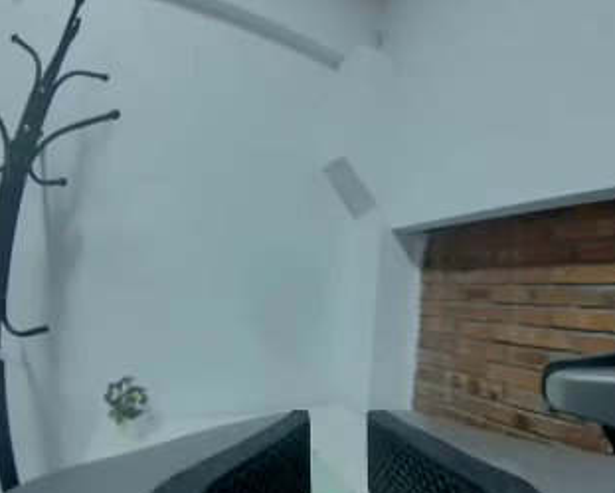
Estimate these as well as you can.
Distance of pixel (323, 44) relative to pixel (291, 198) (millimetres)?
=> 685
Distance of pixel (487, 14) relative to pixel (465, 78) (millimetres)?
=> 256
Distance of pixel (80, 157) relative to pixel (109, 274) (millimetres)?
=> 347
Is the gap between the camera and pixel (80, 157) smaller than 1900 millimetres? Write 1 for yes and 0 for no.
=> 1
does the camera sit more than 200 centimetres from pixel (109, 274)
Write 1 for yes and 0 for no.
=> 0
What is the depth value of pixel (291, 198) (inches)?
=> 41
